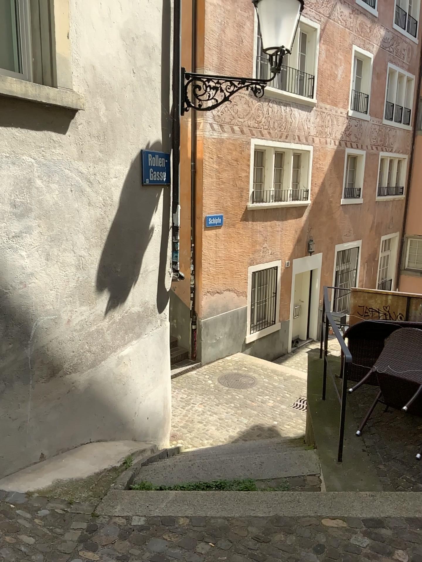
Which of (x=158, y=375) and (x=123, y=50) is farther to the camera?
(x=158, y=375)

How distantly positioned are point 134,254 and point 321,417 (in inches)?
90.2

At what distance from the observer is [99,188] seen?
3607 mm

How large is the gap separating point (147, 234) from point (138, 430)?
73.9 inches

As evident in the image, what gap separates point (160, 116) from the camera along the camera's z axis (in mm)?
4340

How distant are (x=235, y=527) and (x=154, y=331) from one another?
7.60 ft

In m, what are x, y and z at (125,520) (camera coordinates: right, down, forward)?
(-0.51, 1.42, 2.76)

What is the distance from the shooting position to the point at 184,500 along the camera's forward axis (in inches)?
117

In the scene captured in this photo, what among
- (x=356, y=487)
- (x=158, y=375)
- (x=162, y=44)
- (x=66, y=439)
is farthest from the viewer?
(x=158, y=375)

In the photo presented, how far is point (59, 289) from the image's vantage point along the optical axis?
3332 millimetres

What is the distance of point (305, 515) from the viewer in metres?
2.85

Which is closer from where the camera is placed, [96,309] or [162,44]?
[96,309]

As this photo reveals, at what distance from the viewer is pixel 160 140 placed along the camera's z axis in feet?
14.3

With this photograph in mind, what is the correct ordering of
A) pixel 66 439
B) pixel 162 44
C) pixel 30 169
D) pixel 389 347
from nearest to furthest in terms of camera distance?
pixel 30 169, pixel 66 439, pixel 389 347, pixel 162 44

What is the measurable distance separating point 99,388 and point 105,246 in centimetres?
120

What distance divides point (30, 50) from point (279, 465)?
3392mm

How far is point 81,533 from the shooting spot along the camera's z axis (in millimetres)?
2584

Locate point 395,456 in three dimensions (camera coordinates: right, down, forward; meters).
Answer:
(1.44, 1.39, 3.66)

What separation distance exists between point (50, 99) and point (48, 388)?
1973 mm

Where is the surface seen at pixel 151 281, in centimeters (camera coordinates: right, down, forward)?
(-59, 2, 457)

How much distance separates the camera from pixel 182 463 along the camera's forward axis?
3756mm

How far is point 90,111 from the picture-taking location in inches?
134

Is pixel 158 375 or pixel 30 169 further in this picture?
pixel 158 375
